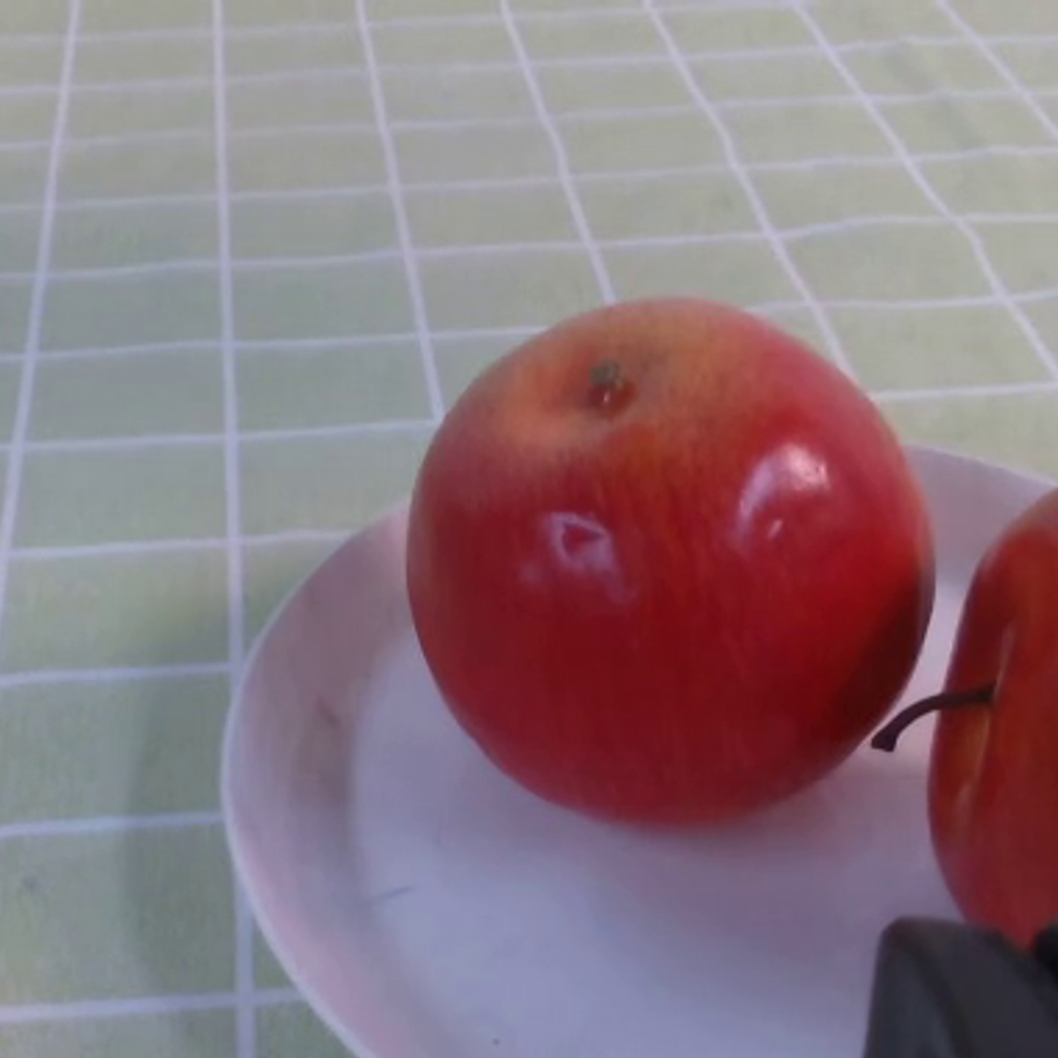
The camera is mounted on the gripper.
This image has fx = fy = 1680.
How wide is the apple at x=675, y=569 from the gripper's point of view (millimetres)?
Approximately 76 millimetres
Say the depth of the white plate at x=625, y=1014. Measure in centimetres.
Approximately 25 centimetres
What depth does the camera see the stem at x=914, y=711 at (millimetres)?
Approximately 250 millimetres
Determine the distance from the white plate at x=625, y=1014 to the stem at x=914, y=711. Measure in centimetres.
Approximately 6 centimetres
